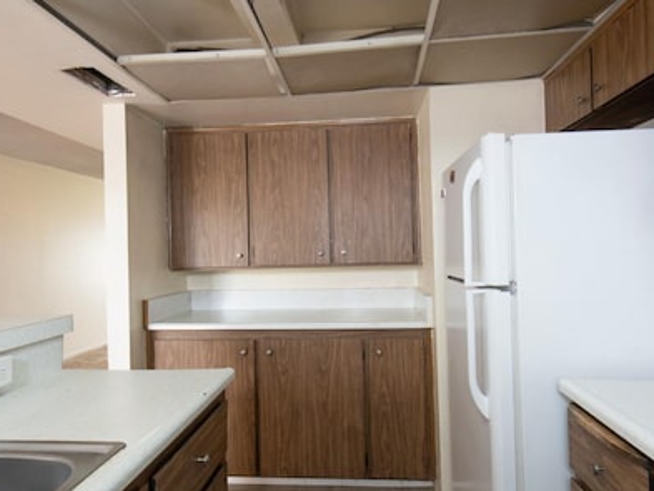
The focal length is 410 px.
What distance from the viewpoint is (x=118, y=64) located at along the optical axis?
1839 mm

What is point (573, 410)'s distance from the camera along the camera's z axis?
3.70 ft

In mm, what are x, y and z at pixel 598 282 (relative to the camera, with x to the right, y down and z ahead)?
(828, 111, 1236)

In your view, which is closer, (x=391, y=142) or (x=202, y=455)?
(x=202, y=455)

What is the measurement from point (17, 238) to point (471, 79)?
502cm

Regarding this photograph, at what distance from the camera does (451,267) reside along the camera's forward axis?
1796mm

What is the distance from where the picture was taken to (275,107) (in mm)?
2410

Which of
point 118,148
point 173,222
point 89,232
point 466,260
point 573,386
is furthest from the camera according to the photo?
point 89,232

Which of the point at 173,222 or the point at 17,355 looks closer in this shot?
the point at 17,355

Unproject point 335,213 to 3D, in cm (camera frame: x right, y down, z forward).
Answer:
(6, -21, 265)

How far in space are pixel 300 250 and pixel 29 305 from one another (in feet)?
13.0

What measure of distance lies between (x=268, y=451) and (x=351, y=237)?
1376 millimetres

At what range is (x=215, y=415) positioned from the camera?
127 cm

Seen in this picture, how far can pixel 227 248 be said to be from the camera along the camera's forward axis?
272cm

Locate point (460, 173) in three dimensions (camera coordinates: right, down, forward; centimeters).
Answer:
(52, -28, 157)

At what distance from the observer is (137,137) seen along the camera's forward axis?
2.42m

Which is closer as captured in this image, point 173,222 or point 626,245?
point 626,245

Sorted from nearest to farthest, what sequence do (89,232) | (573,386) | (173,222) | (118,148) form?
(573,386), (118,148), (173,222), (89,232)

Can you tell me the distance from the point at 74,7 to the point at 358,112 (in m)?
1.53

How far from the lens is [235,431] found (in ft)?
7.74

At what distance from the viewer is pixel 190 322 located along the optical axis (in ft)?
8.17

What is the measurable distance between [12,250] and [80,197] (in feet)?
4.61

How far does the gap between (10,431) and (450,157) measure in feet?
6.68
